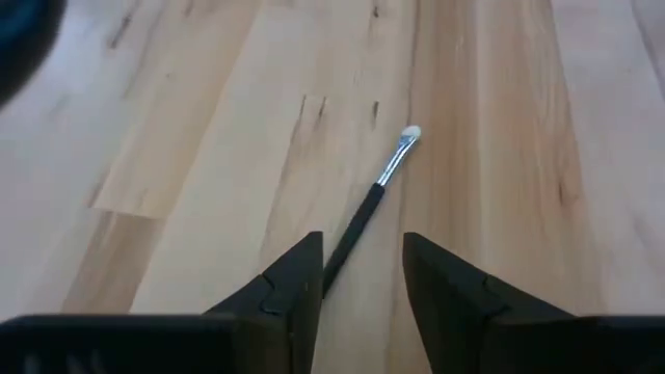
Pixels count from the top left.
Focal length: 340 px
(1) distance left right from fingers to the thin dark brush at pixel column 369, row 205? Use a full sentence.
Solution: The TCP must translate sideways to align with the thin dark brush at pixel column 369, row 205, by 0.5 cm right.
(2) What's the range from the camera to the thin dark brush at pixel column 369, row 205? Use a full sentence.
Solution: The z-distance from the camera to the thin dark brush at pixel column 369, row 205 is 14.6 cm.
